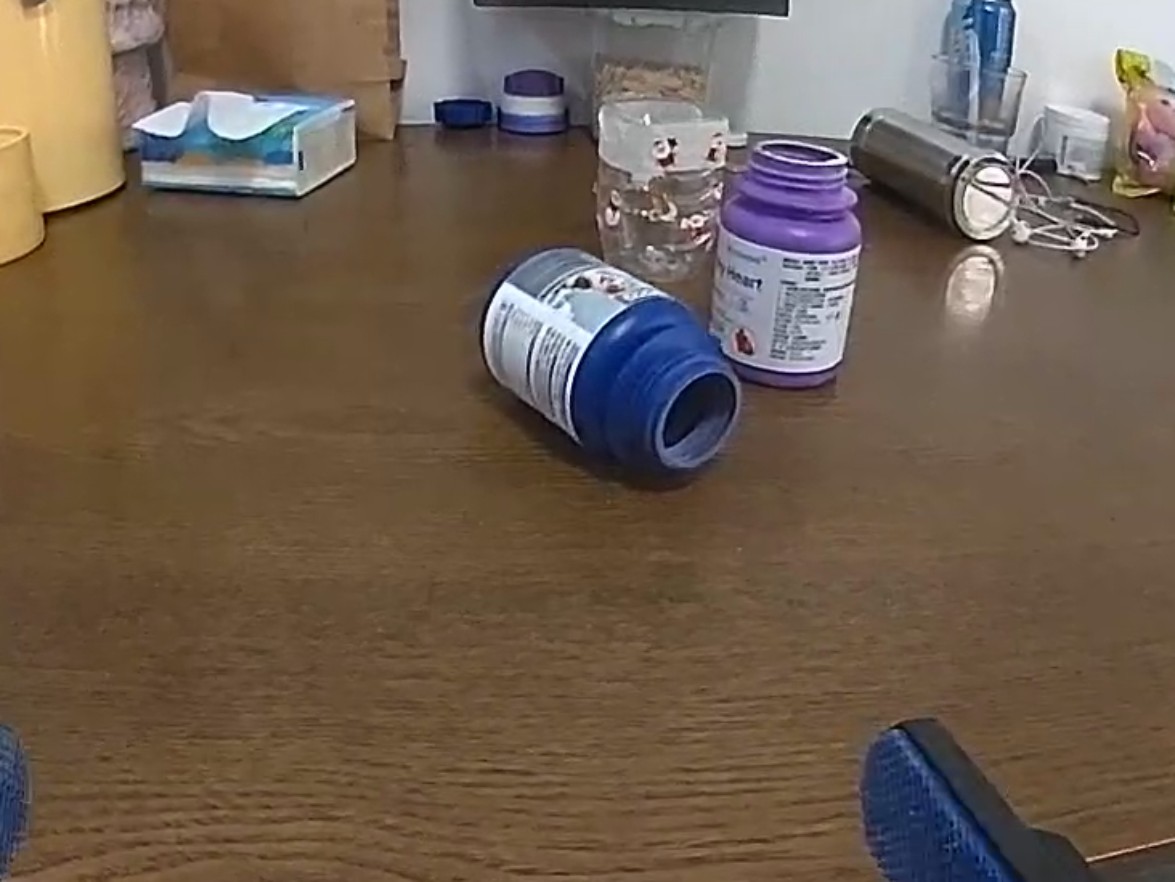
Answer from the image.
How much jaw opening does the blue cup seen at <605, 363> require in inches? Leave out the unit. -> 2.4
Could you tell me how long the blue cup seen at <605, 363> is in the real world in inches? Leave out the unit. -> 4.1
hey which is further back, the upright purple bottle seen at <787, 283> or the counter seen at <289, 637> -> upright purple bottle
